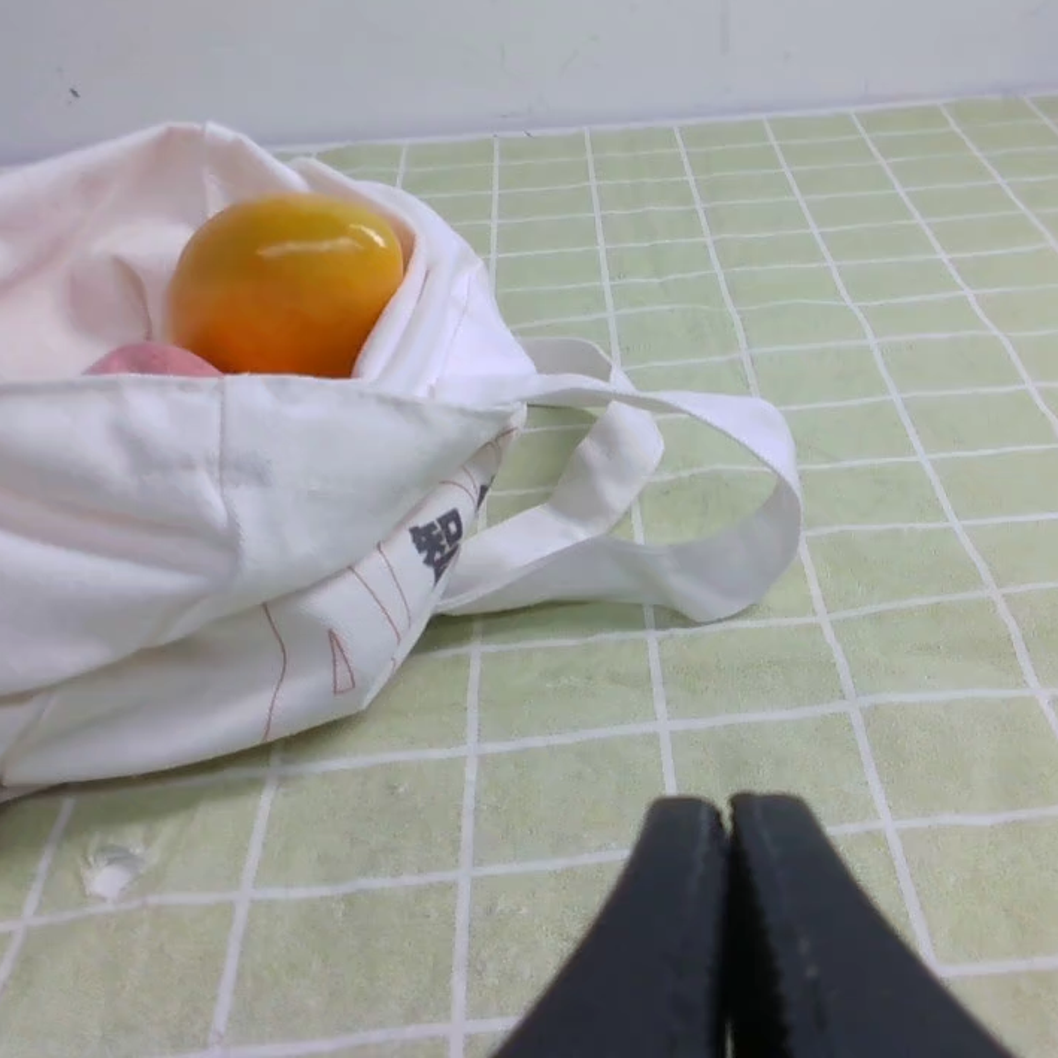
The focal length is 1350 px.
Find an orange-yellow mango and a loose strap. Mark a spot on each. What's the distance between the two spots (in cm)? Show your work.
Orange-yellow mango: pixel (285, 284), depth: about 36.0 cm
Loose strap: pixel (655, 508), depth: about 42.0 cm
Gap across the image: about 11.4 cm
Depth gap = 42.0 - 36.0 = 6.0 cm
Straight-line distance = sqrt(gap across the image^2 + depth gap^2) = sqrt(11.4^2 + 6.0^2) = 12.9 cm
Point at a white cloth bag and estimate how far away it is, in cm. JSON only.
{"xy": [70, 566], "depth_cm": 27.8}
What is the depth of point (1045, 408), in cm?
47.0
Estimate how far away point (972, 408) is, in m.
0.471
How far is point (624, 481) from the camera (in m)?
0.409
